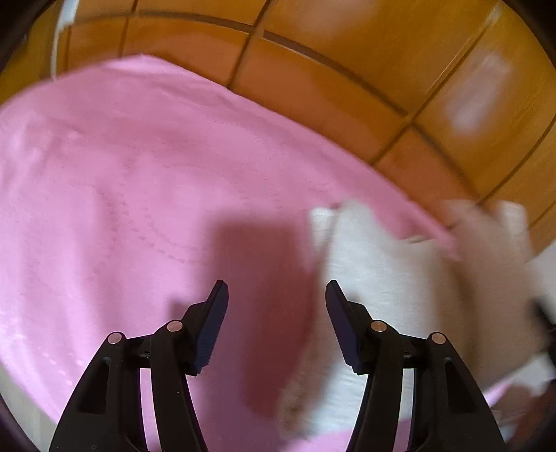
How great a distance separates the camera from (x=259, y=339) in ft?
0.48

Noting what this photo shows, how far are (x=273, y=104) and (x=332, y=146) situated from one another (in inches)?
6.22

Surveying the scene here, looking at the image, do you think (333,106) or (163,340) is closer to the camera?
(163,340)

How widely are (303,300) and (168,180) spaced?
0.562 ft

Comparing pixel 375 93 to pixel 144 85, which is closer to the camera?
pixel 144 85

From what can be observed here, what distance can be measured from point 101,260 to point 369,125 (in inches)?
19.83

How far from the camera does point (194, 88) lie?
31.4 cm

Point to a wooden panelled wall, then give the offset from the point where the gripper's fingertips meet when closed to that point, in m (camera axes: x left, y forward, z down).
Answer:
[348, 70], offset (-0.142, 0.183, -0.353)

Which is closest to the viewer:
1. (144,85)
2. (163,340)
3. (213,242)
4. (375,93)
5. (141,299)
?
(163,340)

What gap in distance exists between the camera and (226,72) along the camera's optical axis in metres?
0.36

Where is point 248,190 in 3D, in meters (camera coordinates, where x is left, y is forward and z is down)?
(0.030, 0.228, -0.045)

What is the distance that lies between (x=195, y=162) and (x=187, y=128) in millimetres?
70

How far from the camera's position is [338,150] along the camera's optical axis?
402 millimetres

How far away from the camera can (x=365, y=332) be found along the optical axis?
71 millimetres

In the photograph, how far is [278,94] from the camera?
0.39 m

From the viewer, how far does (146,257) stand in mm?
142

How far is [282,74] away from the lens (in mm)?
350

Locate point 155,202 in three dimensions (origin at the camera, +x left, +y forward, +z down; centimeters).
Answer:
(10.9, 16.8, -2.6)

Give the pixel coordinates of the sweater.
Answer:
(382, 278)
